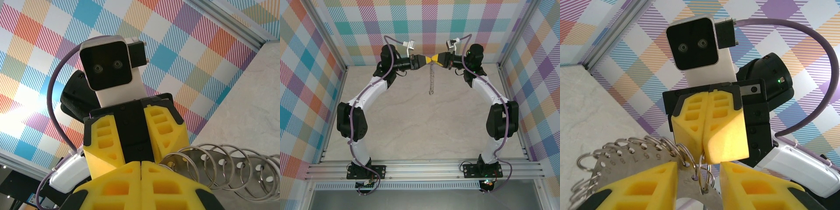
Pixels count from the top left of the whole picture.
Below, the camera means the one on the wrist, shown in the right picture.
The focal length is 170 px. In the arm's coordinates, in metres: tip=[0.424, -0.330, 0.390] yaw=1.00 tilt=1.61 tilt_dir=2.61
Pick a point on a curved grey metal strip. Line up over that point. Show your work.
Curved grey metal strip: at (617, 159)
Going straight down, the gripper lands at: (698, 170)
Offset right in the picture ≈ -0.032 m
Offset up in the picture ≈ 0.018 m
Picture right, in the arm's axes = (cos(yaw), sin(yaw)) = (cos(1.00), sin(1.00)) = (0.540, 0.841)
Picture up, in the arm's axes = (-sin(yaw), cos(yaw)) = (-0.841, 0.540)
Move = offset right * picture right + offset up * picture up = -0.032 * (0.540, 0.841) + 0.018 * (-0.841, 0.540) = (-0.032, -0.017) m
New position = tip + move = (0.424, -0.330) + (-0.032, -0.017) = (0.392, -0.347) m
Distance to move = sqrt((-0.032)^2 + (-0.017)^2) = 0.036 m
Lined up to begin with (within 0.02 m)? 0.036 >= 0.02, so no
